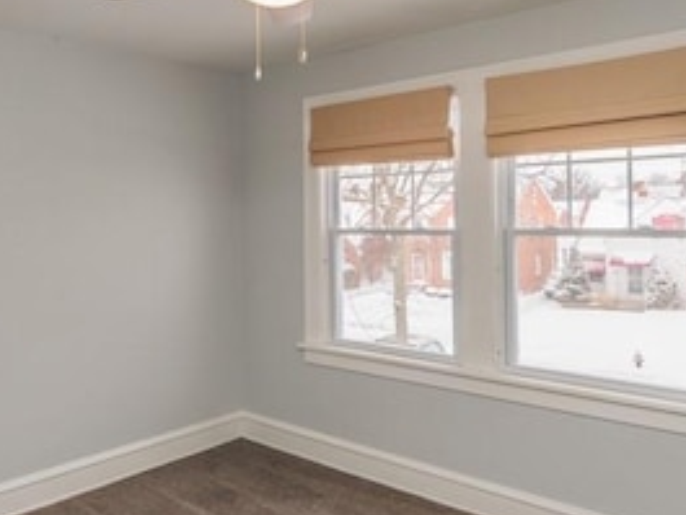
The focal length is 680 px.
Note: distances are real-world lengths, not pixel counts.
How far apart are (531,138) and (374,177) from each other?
39.5 inches

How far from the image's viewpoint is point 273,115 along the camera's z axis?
14.3 ft

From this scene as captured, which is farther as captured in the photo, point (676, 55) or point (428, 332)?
point (428, 332)

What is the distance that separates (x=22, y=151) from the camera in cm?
327

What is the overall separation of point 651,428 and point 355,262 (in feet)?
5.66

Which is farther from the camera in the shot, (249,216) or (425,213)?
(249,216)

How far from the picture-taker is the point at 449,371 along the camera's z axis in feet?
12.2

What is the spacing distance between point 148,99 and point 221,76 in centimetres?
65

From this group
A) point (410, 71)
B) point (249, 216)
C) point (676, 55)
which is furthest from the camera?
point (249, 216)

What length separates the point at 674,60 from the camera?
3023 mm

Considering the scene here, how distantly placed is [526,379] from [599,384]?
12.1 inches

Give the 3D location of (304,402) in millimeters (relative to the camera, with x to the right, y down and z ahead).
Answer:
(-284, 898, 4299)

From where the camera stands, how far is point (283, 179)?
14.3 feet

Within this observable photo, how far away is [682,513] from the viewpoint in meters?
3.11

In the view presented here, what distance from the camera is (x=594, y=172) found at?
3.35 metres

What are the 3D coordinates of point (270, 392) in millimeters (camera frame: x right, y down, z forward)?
(-514, 875, 4468)

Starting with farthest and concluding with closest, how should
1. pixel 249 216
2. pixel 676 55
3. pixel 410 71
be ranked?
pixel 249 216, pixel 410 71, pixel 676 55

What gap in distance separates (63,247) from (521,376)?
2.45 m

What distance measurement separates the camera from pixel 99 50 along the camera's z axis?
3612mm

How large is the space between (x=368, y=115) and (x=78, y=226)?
174cm

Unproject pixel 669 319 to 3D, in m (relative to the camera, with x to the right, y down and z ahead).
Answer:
(1.35, 0.26, 3.20)

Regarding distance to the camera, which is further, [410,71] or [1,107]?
[410,71]

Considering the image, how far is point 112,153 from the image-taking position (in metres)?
3.73
